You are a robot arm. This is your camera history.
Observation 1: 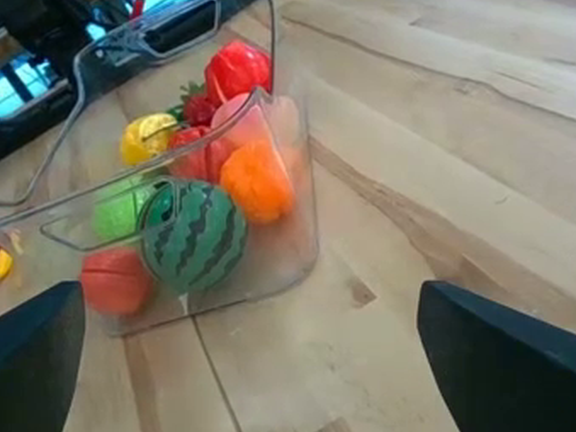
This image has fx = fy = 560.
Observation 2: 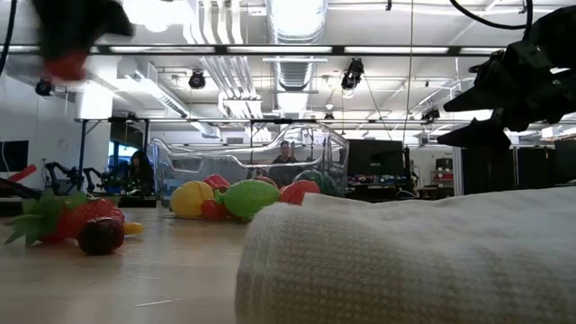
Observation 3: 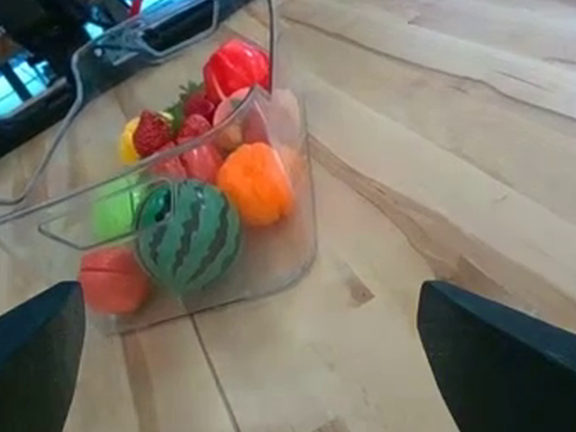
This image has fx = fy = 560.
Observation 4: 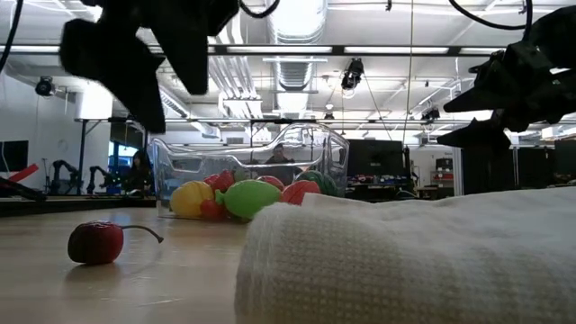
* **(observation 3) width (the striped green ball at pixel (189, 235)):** 5.7 cm
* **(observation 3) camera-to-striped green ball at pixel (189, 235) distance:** 28.7 cm
